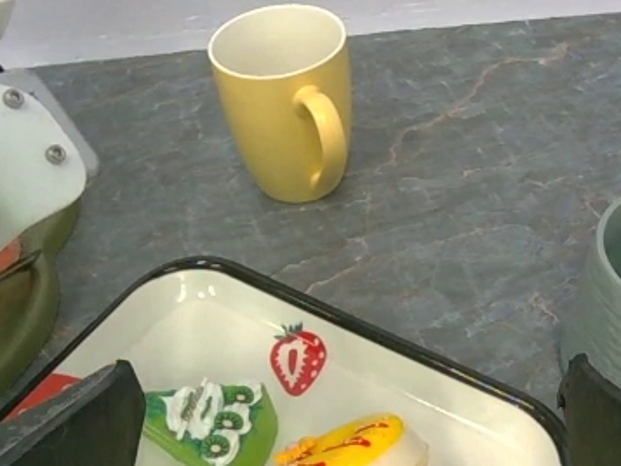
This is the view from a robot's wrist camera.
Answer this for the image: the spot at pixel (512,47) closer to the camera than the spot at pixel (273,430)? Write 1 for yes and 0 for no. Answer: 0
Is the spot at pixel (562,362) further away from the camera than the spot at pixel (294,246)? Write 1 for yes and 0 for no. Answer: 0
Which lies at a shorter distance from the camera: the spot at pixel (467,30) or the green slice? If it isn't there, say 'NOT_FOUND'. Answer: green slice
